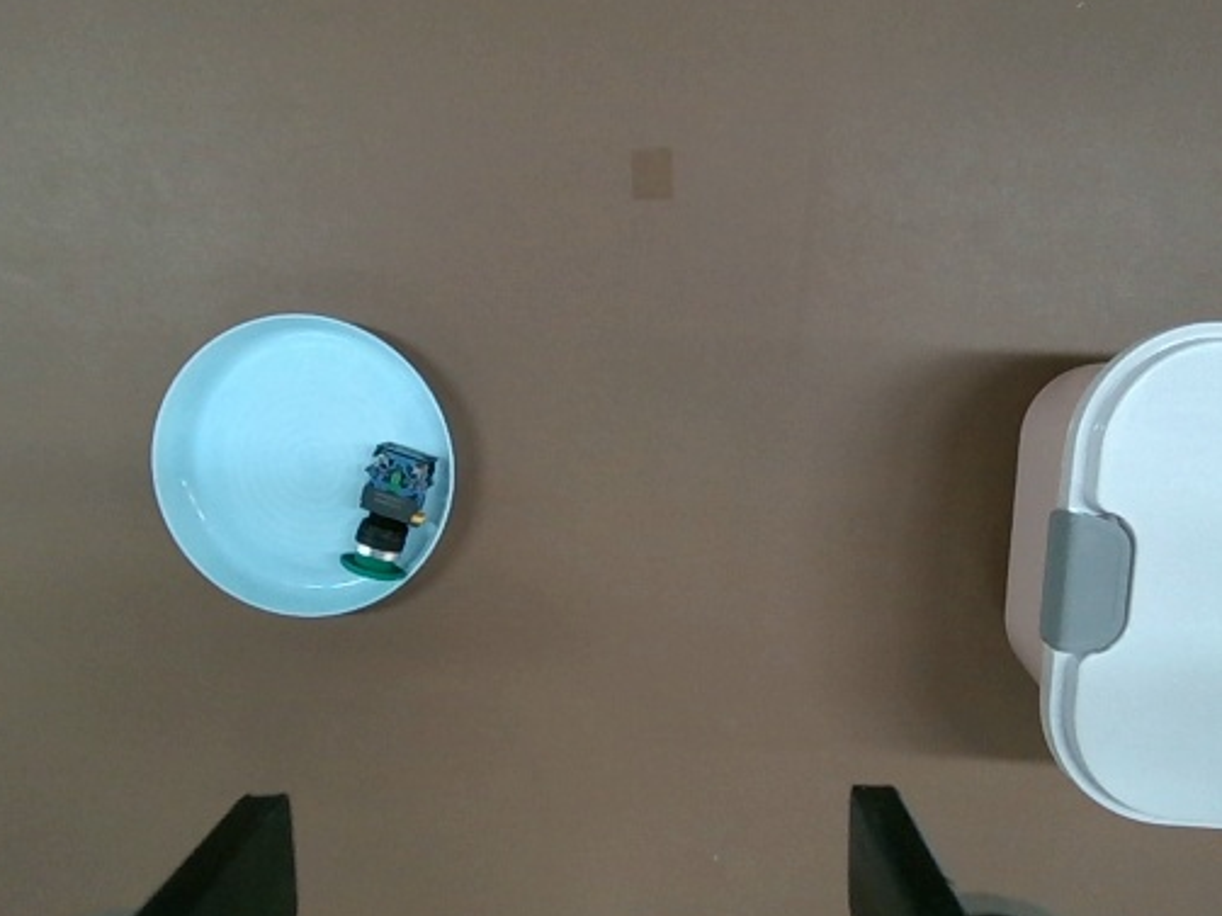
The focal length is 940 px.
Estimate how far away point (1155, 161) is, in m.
0.550
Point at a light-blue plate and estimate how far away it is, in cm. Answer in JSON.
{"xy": [253, 499], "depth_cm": 58.9}
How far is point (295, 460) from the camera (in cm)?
58.5
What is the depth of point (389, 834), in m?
0.616
